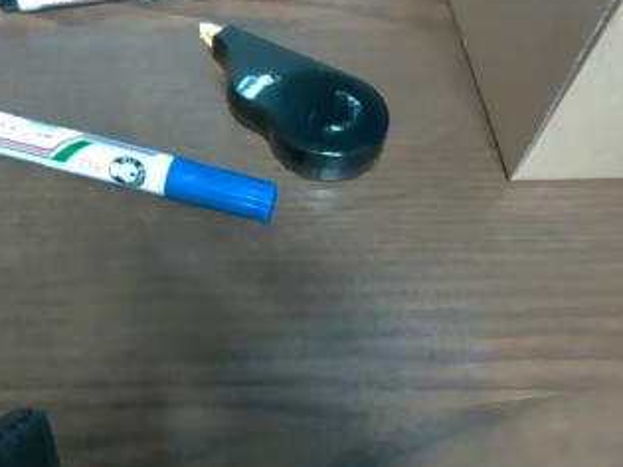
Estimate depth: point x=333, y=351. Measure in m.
0.216 metres.
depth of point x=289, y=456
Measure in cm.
19.7 centimetres.
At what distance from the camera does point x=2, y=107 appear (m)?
0.255 metres.
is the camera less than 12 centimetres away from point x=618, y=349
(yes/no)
No.
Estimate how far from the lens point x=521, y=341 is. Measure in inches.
8.8 inches.
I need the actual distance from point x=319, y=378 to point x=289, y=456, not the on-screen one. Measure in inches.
1.0 inches.
